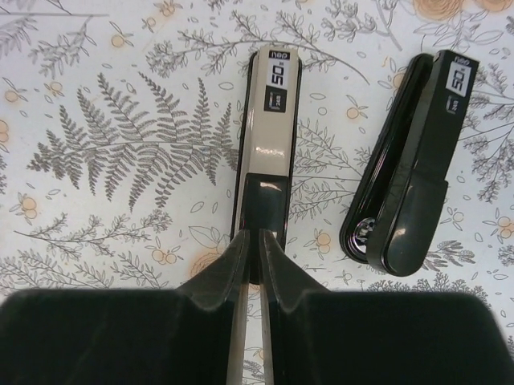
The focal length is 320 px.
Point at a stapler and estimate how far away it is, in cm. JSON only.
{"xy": [389, 224], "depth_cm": 18.7}
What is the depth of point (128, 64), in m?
0.226
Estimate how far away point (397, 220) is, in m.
0.185
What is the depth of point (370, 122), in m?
0.233
